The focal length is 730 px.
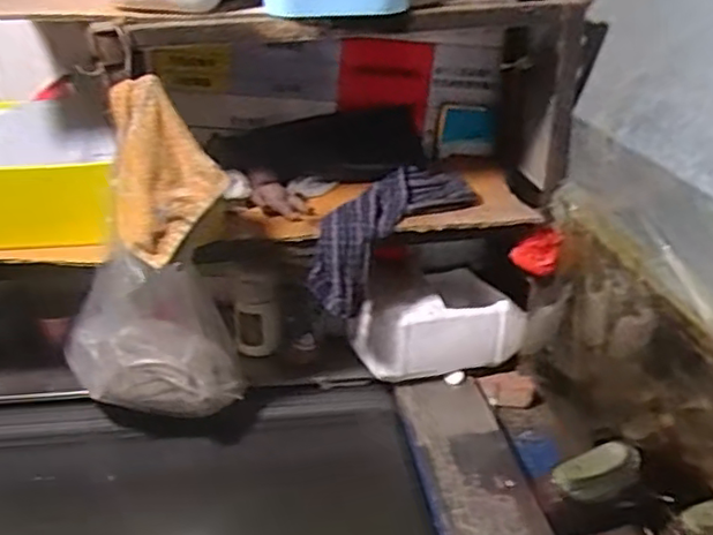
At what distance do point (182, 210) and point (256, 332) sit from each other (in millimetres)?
382

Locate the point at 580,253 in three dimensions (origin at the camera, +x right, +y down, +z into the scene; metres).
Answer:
(0.309, -0.020, 1.006)

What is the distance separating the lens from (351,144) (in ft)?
4.299

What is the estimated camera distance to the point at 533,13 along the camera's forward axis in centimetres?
92.2

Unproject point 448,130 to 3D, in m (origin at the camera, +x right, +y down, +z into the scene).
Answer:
(0.156, -0.232, 1.239)

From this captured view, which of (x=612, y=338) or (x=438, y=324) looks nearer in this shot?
(x=612, y=338)

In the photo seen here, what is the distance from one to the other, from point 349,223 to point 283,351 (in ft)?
0.967

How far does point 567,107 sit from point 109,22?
627 mm

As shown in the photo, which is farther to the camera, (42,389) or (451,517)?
(42,389)

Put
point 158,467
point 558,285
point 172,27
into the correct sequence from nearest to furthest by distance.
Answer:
1. point 172,27
2. point 158,467
3. point 558,285

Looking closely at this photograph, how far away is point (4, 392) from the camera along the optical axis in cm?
110.2

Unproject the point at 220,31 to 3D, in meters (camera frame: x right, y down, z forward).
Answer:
(-0.157, -0.272, 0.842)

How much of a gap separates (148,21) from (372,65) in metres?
0.398

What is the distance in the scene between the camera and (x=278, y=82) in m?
1.131

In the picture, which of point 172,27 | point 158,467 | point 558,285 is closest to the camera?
point 172,27

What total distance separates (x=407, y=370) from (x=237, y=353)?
28.6 cm

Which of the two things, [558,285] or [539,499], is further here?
[558,285]

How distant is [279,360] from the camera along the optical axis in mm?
1194

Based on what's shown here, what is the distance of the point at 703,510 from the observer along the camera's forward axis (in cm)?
90.8

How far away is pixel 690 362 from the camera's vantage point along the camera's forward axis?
36.50 inches

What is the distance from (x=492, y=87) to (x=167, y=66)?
51.6cm

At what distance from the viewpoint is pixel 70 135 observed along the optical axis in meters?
1.015

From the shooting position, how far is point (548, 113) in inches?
42.72
